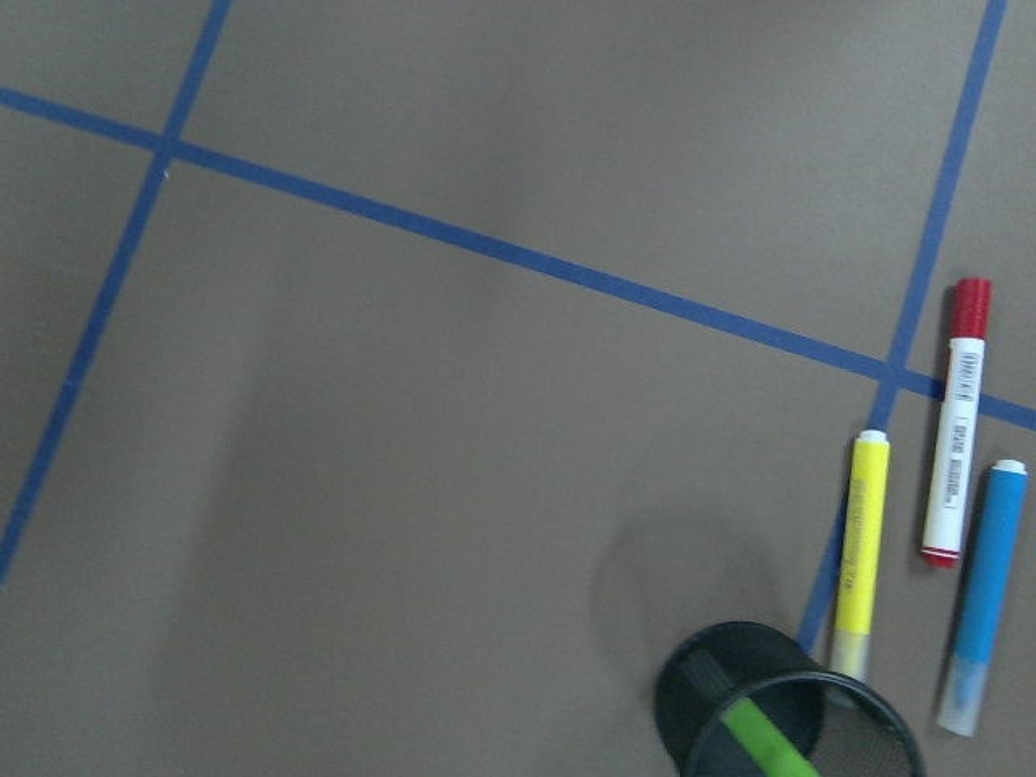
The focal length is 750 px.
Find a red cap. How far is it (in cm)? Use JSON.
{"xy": [973, 290], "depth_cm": 37.2}
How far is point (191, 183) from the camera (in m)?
0.398
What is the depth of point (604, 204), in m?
0.392
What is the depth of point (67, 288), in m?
0.396
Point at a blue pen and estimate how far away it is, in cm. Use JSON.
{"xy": [1006, 489], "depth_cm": 36.6}
